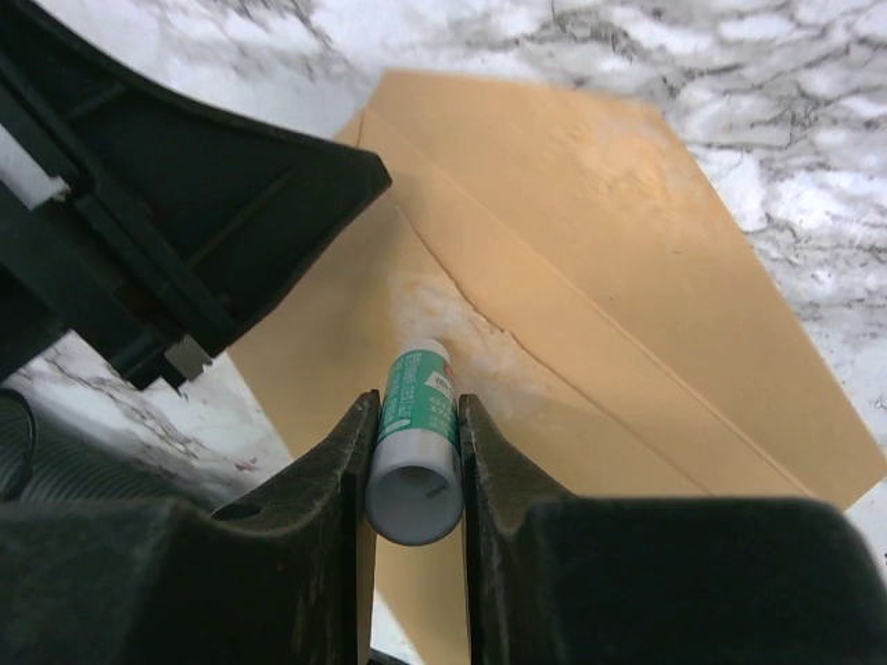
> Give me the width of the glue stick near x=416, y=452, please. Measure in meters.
0.02
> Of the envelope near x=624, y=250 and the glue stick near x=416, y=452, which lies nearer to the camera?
glue stick
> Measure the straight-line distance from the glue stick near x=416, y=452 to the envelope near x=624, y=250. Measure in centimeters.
14
